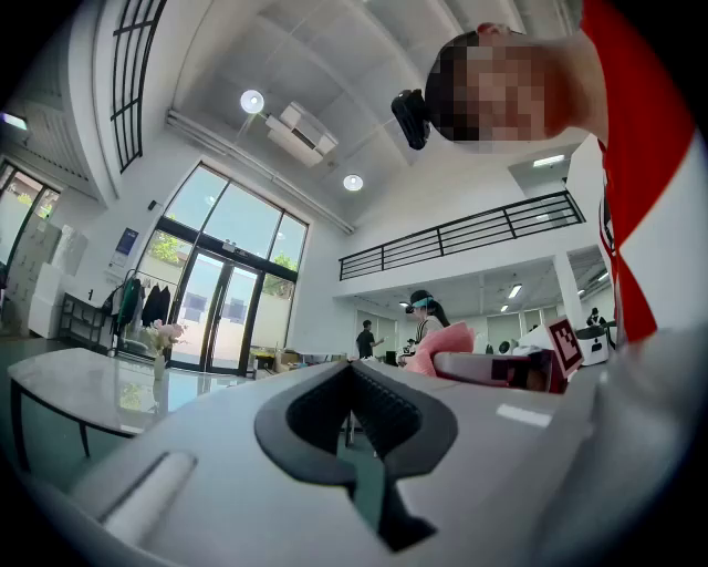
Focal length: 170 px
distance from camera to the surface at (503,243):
2.407m
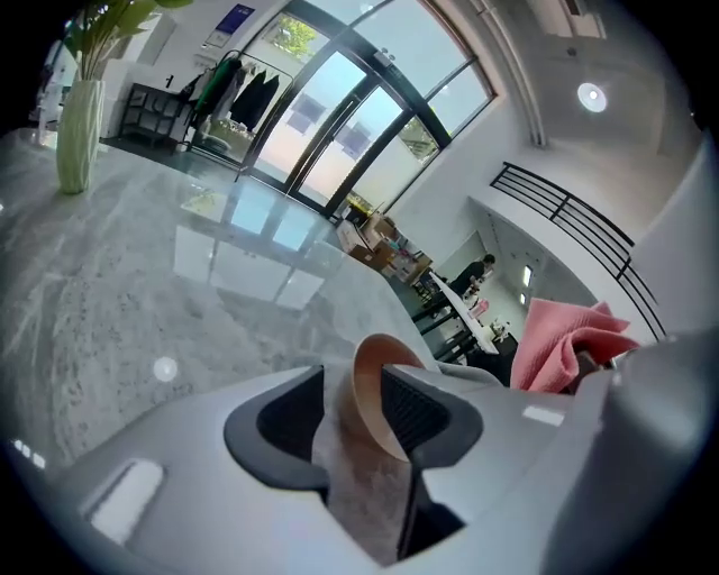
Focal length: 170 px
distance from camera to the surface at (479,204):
3.034m
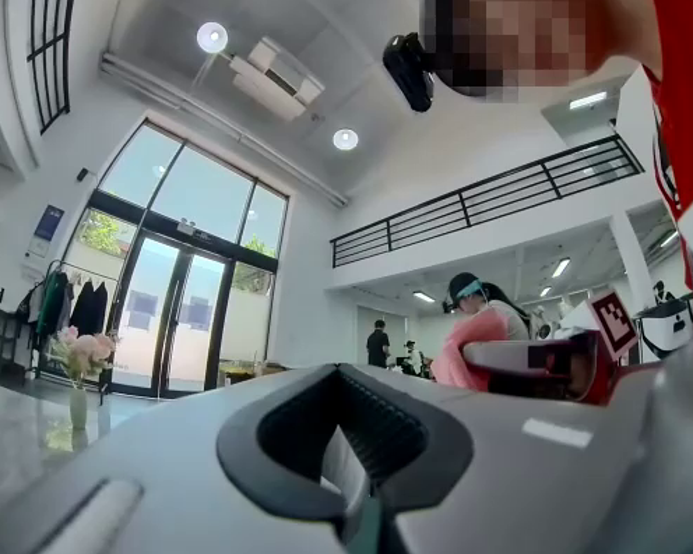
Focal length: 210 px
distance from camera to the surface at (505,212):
2.846m
